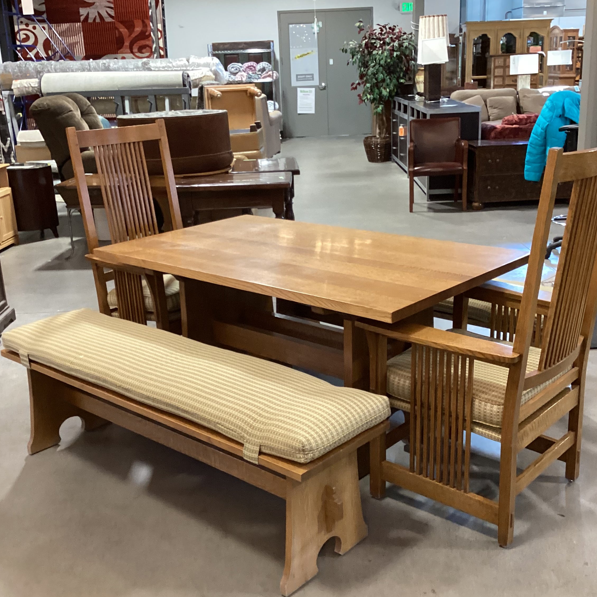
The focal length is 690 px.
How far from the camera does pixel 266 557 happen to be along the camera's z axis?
2.00 meters

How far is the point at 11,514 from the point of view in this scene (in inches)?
89.8

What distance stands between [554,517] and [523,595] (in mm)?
396

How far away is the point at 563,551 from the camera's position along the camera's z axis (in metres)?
1.96

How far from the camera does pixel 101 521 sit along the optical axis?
2.22 m

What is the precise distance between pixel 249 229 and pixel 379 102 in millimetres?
7126

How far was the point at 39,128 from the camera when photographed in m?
5.89

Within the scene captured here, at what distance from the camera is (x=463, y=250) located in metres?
2.48

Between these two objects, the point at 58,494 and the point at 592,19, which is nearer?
the point at 58,494

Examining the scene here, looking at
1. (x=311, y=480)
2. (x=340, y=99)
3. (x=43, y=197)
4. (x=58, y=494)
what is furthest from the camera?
(x=340, y=99)

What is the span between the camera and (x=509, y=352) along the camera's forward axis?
1788 millimetres

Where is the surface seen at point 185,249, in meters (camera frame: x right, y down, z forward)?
(-0.45, -0.19, 2.74)

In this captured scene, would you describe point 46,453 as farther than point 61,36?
No

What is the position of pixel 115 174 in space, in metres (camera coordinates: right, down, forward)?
(-0.83, -0.57, 3.14)

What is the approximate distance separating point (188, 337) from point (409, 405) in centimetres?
103

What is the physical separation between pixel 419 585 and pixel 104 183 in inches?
84.7

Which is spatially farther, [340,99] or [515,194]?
[340,99]

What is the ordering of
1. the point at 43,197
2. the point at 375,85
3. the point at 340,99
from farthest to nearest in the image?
the point at 340,99, the point at 375,85, the point at 43,197

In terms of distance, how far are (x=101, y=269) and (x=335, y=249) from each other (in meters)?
1.09

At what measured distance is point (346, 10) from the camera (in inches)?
550

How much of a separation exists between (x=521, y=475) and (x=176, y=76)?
25.4 ft

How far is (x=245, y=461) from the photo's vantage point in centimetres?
195

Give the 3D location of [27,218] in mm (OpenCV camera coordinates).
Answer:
(-2519, -741, 6418)
